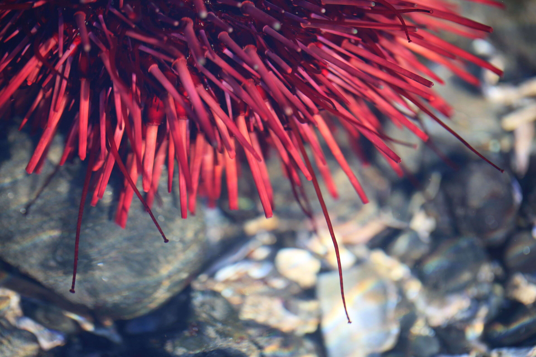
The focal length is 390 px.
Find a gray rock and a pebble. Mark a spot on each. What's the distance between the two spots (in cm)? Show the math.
Gray rock: at (483, 201), depth ≈ 21.9 cm
Pebble: at (298, 266), depth ≈ 21.6 cm
Difference across the image ≈ 11.0 cm
Depth difference = 21.9 - 21.6 = 0.3 cm
Straight-line distance = √(difference across the image² + depth difference²) = √(11.0² + 0.3²) = 11.0 cm
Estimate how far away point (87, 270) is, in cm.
17.6
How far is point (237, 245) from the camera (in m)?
0.23
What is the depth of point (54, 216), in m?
0.17
